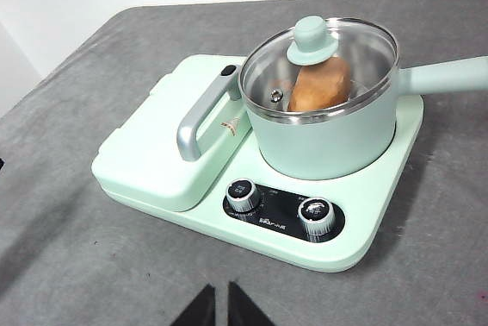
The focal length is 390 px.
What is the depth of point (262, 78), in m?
0.41
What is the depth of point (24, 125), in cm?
79.9
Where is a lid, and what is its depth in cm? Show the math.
Position in the image: (368, 46)
Opposite edges: (243, 94), (395, 41)
Size in the image = √((395 − 243)² + (94 − 41)²) = 161 px
Actual size ≈ 15.3 cm
Depth = focal length × actual size / size in the image = 390 × 15.3 / 161 = 37.1 cm
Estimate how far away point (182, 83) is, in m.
0.55
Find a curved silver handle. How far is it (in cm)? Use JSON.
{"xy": [225, 84], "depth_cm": 45.2}
